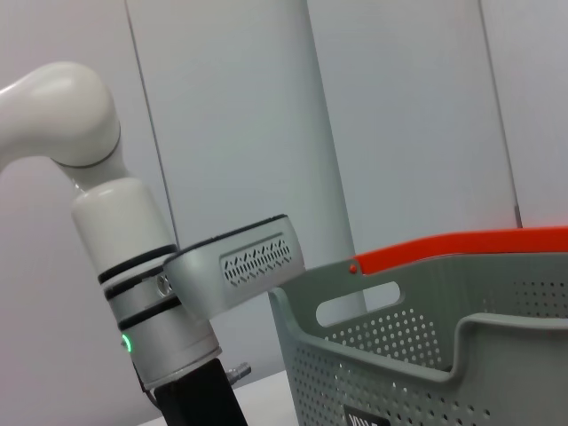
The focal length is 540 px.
Which is farther from the spot the photo was taken from, the spot at (x=63, y=136) or the spot at (x=56, y=247)?
the spot at (x=56, y=247)
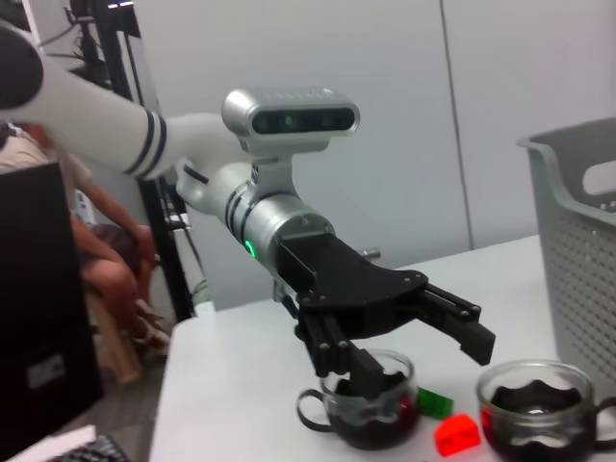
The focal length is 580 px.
Which is farther from the spot the photo was taken from, the spot at (x=138, y=327) or the spot at (x=202, y=64)?
the spot at (x=138, y=327)
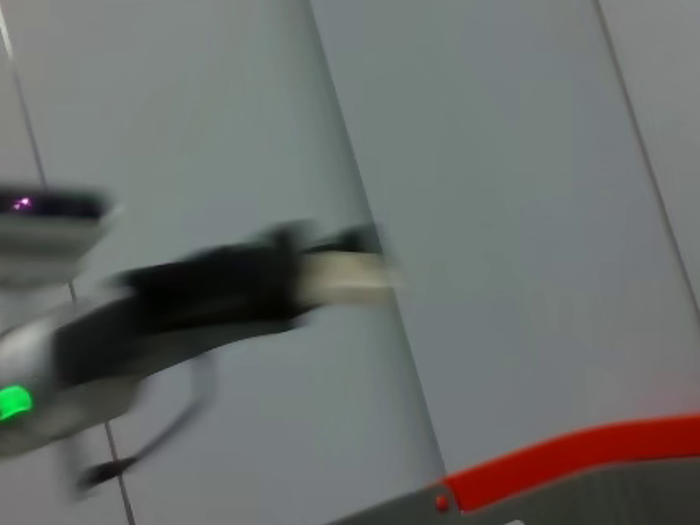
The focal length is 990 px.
Which is farther from the spot the photo was taken from, the spot at (x=565, y=337) or the spot at (x=300, y=169)?
the spot at (x=300, y=169)
